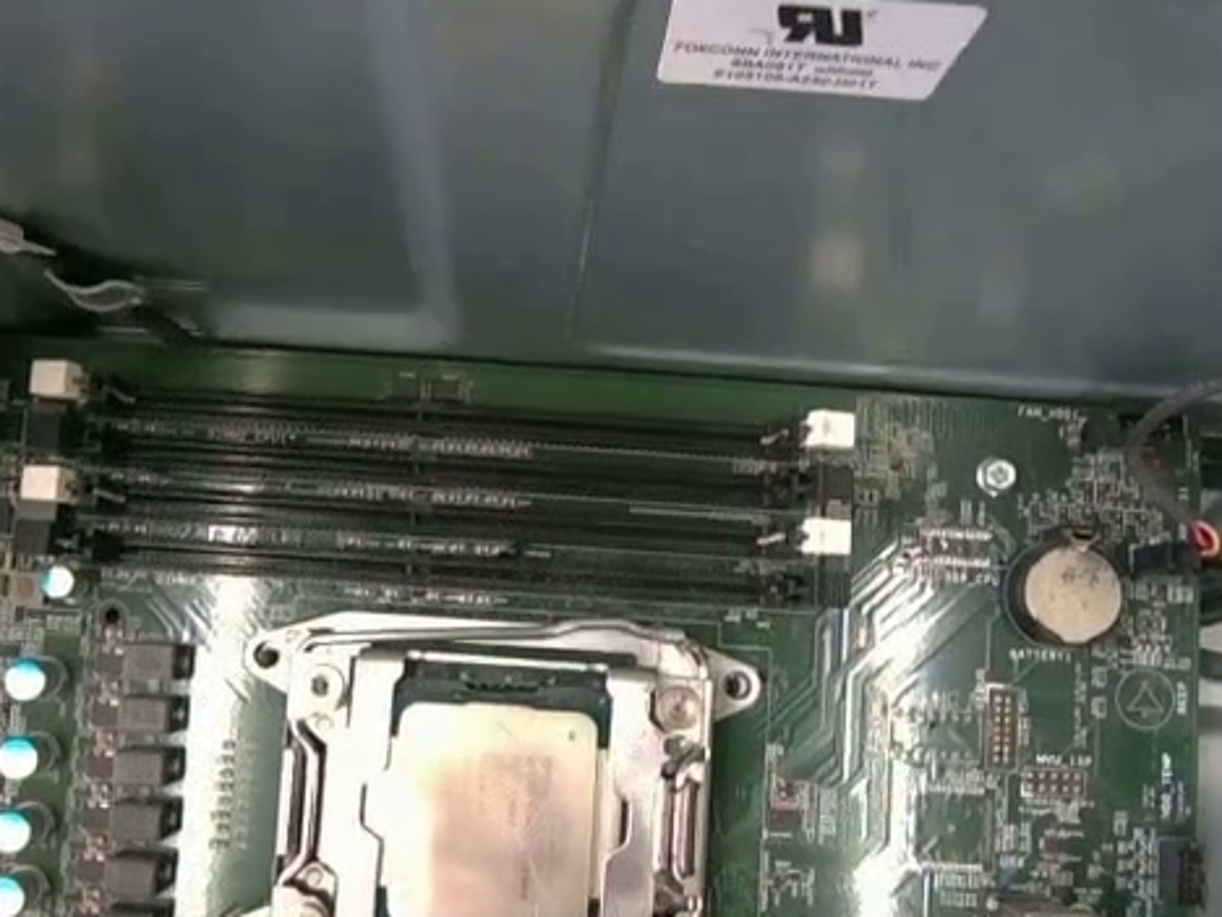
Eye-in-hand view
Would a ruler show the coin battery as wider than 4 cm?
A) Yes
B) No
B
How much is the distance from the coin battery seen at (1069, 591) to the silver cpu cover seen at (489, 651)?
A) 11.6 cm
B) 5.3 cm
A
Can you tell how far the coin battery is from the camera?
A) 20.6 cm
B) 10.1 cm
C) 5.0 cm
A
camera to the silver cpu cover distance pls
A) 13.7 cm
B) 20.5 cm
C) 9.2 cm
B
